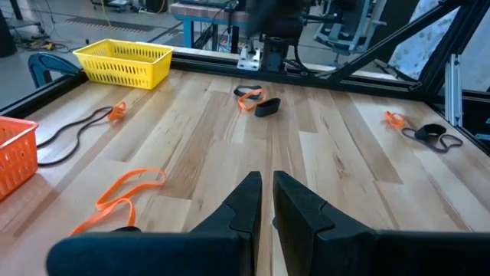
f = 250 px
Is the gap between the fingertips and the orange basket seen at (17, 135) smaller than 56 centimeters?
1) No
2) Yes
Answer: 2
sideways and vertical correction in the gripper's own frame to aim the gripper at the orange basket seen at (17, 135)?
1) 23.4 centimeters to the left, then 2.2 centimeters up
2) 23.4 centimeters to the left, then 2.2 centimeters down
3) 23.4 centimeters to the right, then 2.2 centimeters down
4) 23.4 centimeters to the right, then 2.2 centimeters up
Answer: 2
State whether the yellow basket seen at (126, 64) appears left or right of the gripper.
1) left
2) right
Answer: 1
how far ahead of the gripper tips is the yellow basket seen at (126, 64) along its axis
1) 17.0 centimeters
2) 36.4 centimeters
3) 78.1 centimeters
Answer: 2
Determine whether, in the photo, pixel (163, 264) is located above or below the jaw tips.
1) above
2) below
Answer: 2
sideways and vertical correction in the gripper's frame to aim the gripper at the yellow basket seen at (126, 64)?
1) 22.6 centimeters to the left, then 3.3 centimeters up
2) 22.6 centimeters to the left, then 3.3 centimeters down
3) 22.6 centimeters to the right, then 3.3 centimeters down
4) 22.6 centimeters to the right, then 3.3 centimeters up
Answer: 1
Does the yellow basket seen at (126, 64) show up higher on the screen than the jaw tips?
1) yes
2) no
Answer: 1
